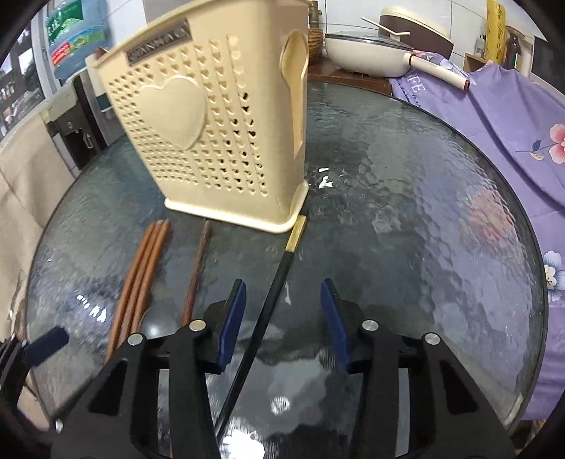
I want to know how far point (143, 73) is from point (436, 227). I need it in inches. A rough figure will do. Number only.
10

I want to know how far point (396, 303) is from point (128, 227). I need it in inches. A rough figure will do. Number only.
10

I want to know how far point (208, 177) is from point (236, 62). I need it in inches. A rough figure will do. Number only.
3

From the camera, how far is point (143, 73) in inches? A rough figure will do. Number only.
3

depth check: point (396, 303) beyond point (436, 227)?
No.

